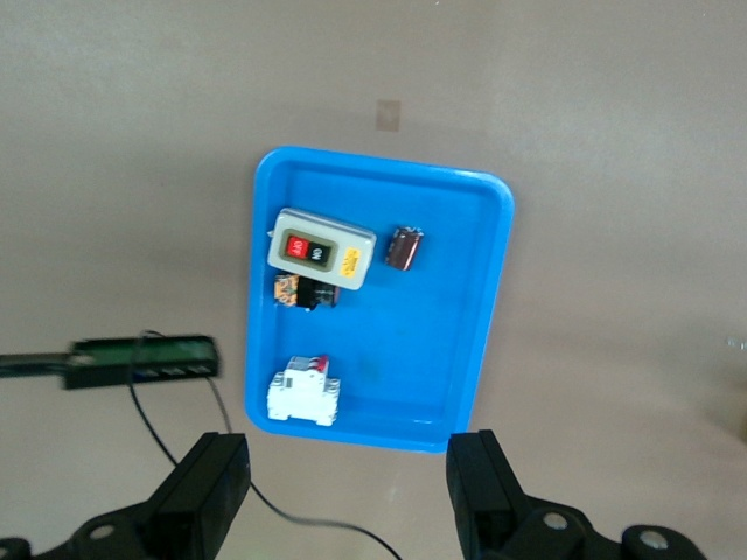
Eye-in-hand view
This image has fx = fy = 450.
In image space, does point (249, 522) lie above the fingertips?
no
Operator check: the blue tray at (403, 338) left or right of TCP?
right
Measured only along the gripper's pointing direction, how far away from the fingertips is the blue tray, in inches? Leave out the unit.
14.3
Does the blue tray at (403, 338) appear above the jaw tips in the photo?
yes
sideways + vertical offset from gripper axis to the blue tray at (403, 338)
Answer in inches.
right: 1.6 and down: 1.3
